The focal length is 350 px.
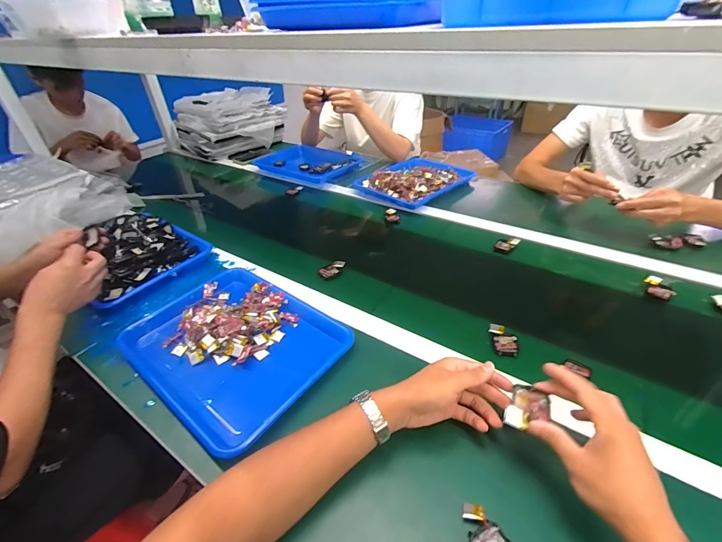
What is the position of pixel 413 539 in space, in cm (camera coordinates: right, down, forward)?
(5.3, 27.2, 35.0)

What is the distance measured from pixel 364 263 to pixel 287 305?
76.2 centimetres

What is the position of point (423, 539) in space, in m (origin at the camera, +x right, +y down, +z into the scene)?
(0.064, 0.273, 0.351)

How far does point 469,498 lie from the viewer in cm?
38.4

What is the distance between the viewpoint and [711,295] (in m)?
0.590

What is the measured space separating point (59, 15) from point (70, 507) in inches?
34.78

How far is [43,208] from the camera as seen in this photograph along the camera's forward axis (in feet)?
2.604

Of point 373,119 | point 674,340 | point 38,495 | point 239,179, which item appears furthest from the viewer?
point 239,179

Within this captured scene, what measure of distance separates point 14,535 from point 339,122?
136.3 centimetres

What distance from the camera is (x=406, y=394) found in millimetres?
392

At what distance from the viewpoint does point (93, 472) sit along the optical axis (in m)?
0.616

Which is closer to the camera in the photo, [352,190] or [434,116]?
[352,190]

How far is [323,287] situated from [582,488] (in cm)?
48.3

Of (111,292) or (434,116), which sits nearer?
(111,292)

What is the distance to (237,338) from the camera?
54.8 centimetres

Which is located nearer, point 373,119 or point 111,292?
point 111,292

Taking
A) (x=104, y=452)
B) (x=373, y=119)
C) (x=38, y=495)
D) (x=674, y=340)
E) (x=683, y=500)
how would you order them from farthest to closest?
1. (x=373, y=119)
2. (x=674, y=340)
3. (x=104, y=452)
4. (x=38, y=495)
5. (x=683, y=500)

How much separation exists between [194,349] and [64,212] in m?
0.595

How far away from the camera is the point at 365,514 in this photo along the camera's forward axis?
0.365 metres

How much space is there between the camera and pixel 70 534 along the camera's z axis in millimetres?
595

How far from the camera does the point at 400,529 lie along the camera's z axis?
357 mm

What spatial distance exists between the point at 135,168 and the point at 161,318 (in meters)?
1.321

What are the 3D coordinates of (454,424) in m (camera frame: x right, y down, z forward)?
(0.120, 0.197, 0.442)
